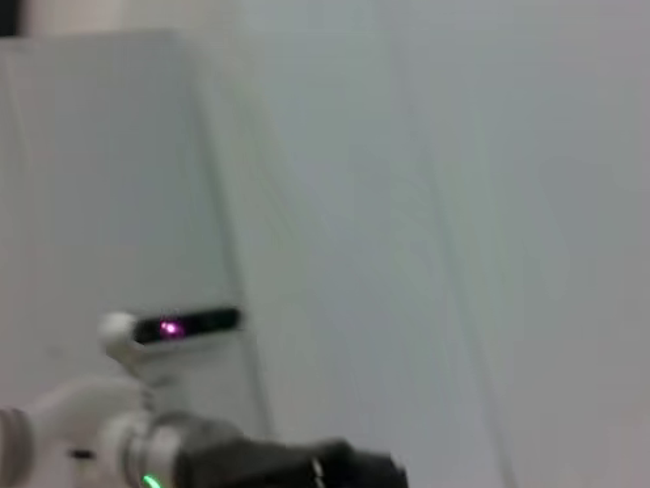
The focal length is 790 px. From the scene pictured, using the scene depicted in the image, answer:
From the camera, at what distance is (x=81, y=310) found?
163.0cm

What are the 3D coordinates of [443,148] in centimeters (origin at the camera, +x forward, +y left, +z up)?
(83.7, -12.5, 10.0)

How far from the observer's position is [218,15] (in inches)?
62.33

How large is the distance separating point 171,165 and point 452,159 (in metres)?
1.03

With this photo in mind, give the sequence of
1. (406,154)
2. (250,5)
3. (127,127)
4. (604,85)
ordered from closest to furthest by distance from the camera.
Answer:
(604,85) < (406,154) < (250,5) < (127,127)

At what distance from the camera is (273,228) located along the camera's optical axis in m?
1.38

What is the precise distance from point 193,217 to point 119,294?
0.23 metres

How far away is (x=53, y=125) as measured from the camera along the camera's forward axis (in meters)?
1.70

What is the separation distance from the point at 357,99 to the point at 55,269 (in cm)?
90.5

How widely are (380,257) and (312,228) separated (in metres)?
0.21

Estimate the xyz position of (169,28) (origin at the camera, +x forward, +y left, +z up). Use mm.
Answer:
(1887, 371, 515)

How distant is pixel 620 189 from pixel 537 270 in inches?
5.11

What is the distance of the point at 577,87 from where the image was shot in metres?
0.65

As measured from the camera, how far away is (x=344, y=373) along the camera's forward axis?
1171 mm

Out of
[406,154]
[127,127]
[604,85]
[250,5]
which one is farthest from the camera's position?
[127,127]

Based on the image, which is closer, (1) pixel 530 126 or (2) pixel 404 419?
(1) pixel 530 126

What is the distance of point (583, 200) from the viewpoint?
0.66m

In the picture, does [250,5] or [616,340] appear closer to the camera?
[616,340]

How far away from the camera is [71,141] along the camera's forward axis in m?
1.70

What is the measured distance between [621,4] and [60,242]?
1.32 metres

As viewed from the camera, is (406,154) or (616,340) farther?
(406,154)

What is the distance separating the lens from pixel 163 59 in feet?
5.90

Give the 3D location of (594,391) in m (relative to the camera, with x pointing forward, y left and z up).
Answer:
(0.686, -0.229, -0.125)
